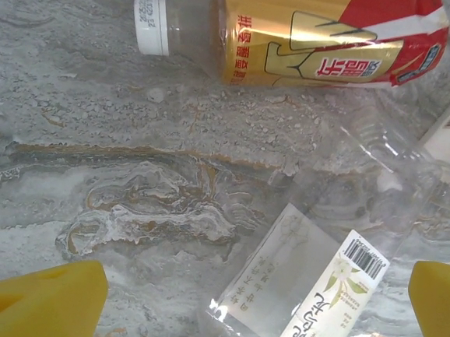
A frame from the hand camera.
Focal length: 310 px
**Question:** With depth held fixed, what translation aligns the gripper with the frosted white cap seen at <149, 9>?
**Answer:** Translate 5.7 cm to the left and 7.6 cm up.

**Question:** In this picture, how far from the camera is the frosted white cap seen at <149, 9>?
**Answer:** That's 15.9 cm.

